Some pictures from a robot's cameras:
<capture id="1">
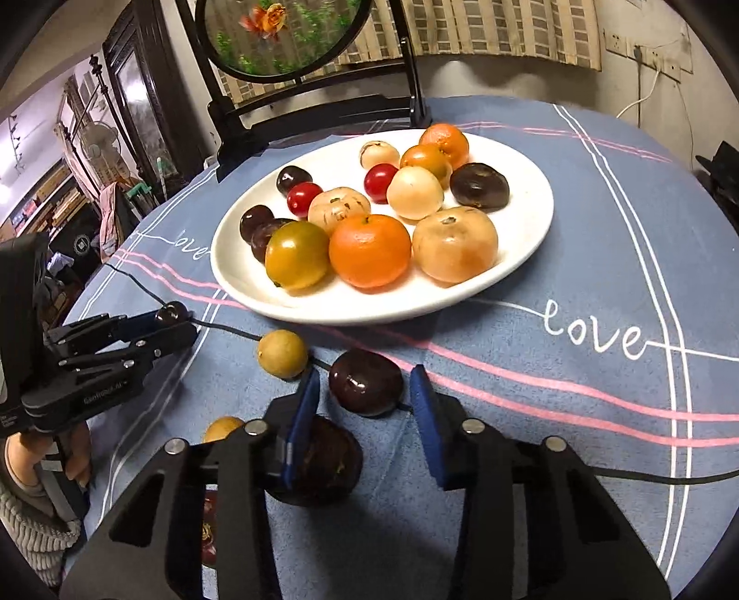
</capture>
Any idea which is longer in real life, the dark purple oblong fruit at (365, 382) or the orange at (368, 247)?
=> orange
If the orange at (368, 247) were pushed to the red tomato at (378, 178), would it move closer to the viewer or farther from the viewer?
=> farther
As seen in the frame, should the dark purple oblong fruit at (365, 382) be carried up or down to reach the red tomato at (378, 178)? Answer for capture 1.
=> up
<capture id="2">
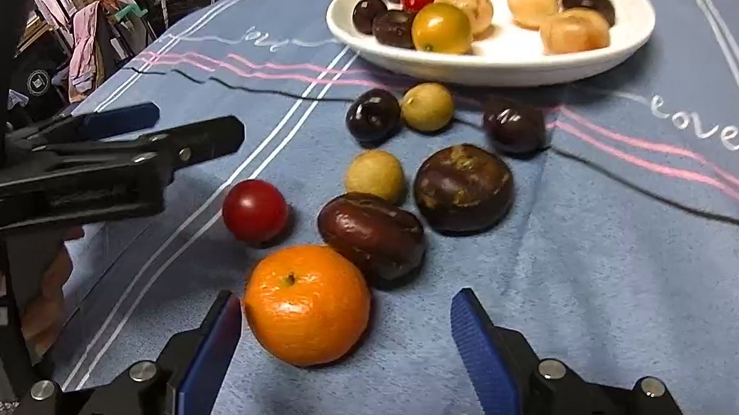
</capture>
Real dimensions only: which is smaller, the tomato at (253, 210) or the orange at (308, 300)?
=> tomato
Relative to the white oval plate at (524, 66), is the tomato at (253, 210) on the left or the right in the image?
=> left
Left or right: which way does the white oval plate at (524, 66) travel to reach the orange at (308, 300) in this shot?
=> left
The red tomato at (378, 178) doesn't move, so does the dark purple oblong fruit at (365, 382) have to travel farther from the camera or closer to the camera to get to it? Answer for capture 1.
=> farther
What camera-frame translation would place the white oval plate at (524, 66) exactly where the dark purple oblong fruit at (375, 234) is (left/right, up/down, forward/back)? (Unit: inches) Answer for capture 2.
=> left by 3, down by 3, back by 1
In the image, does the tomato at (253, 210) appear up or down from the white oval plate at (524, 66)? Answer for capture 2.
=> down
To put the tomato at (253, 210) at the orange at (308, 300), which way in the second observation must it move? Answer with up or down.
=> down
